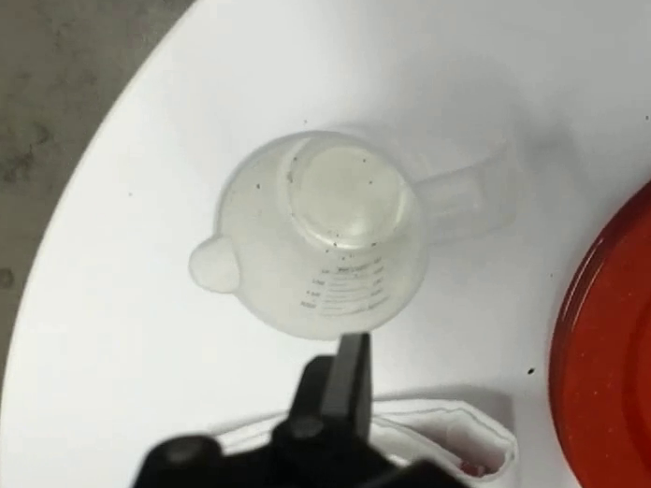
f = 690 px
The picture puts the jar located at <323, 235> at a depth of 36 cm.
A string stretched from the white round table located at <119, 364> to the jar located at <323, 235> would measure 14 cm.
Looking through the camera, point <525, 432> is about 36 cm away.
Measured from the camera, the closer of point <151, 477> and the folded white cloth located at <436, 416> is point <151, 477>.
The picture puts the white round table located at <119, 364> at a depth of 40 cm.
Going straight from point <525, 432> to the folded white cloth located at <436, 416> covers 5 cm.
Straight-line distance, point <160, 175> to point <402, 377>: 16 cm.
